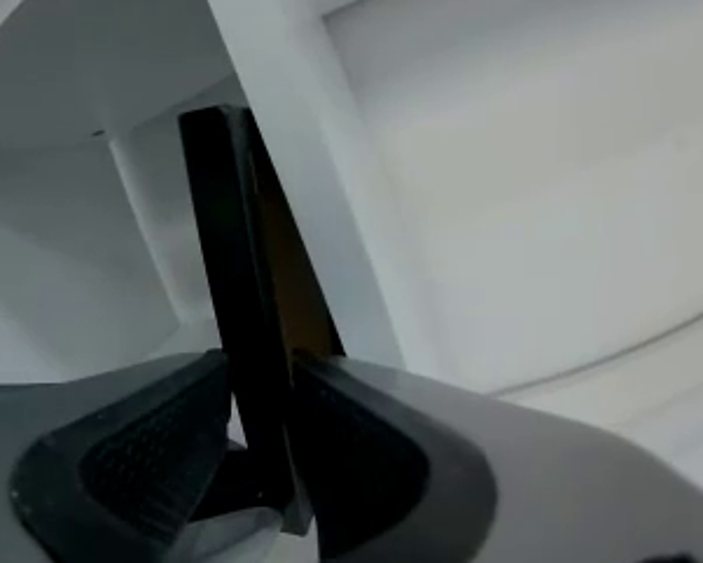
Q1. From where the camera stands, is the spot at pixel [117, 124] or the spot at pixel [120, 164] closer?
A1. The spot at pixel [117, 124].

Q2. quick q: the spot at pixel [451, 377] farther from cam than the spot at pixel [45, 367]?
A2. Yep.

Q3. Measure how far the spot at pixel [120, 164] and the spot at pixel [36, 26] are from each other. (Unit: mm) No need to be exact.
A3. 271 millimeters.

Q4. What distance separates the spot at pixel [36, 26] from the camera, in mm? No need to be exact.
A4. 82 millimeters.

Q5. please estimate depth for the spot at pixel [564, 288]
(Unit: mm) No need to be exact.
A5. 356 millimeters.

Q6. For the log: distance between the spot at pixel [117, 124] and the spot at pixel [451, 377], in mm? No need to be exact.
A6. 435 millimeters.

